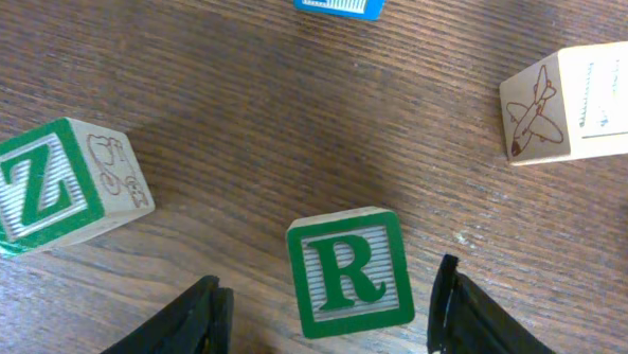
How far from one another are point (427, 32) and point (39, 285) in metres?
0.168

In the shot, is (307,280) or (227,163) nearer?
(307,280)

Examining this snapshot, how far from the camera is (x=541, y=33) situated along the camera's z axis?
12.7cm

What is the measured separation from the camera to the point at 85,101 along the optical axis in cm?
12.4

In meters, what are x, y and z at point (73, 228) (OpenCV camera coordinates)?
(-0.064, 0.014, 0.091)

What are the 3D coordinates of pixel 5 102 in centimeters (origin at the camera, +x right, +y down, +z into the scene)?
(-11.3, -2.7, 12.4)

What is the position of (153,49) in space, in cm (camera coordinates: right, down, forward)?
(-6.0, -4.7, 12.5)

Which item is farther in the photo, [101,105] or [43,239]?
[101,105]

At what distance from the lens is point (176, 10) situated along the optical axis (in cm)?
12.6

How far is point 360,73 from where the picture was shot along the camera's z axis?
0.412ft

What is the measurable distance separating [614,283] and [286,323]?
0.387ft

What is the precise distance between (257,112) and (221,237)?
0.047 m

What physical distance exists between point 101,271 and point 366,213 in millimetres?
97

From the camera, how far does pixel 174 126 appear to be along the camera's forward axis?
12.4 cm

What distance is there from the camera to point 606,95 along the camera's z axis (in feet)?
0.310

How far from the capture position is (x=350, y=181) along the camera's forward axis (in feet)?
0.406

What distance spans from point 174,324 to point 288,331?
68mm

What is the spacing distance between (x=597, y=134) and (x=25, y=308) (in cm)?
19.1

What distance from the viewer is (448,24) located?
12.7 centimetres

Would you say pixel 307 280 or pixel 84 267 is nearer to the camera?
pixel 307 280

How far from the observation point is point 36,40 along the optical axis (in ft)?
0.410
